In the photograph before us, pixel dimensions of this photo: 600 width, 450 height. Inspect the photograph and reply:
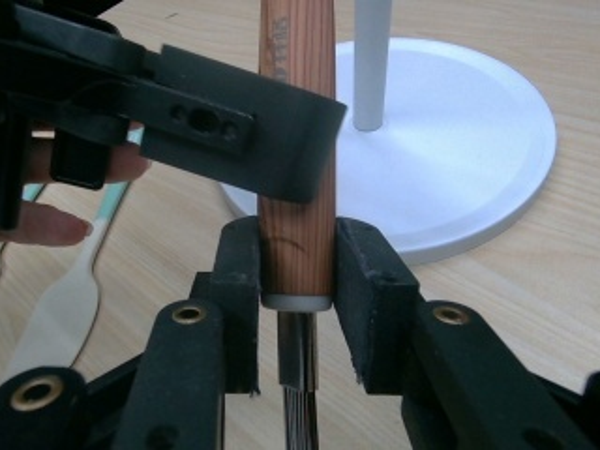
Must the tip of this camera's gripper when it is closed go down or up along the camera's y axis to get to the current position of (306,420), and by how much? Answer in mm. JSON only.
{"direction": "down", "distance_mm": 38}

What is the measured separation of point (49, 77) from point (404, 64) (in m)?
0.284

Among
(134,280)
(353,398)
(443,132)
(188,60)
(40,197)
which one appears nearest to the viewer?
(188,60)

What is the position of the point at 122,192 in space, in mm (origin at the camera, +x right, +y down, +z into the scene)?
(-123, -23, 273)

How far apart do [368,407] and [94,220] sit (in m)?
0.202

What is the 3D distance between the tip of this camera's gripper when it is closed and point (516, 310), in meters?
0.133

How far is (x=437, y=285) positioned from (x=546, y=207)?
0.077 m

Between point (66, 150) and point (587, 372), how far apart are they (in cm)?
21.3

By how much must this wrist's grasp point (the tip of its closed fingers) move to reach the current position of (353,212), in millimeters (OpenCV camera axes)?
(31, -13, 115)

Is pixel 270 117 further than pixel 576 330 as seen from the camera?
No

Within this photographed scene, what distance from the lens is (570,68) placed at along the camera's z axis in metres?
0.297

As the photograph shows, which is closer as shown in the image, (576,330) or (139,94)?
(139,94)

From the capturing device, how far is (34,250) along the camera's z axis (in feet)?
0.828

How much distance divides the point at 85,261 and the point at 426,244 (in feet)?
0.649

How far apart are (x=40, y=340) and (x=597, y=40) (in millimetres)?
420

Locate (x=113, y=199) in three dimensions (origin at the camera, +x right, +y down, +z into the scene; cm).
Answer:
(-12.6, -1.7, 26.5)

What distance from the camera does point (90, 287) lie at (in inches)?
9.00

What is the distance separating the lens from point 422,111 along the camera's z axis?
0.272 meters

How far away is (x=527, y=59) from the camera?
31.1 centimetres

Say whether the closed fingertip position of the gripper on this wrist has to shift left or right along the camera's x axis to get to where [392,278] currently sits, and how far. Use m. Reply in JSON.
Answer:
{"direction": "right", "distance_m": 0.018}

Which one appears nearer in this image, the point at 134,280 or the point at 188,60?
the point at 188,60

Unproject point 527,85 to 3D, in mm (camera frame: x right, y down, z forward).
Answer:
(144, -89, 272)

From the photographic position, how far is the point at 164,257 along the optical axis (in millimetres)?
236

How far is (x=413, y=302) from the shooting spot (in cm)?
7.3

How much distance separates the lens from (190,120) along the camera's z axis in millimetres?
69

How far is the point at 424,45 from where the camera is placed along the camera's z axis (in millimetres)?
317

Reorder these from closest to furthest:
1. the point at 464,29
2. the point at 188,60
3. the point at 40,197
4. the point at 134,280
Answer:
the point at 188,60 < the point at 134,280 < the point at 40,197 < the point at 464,29
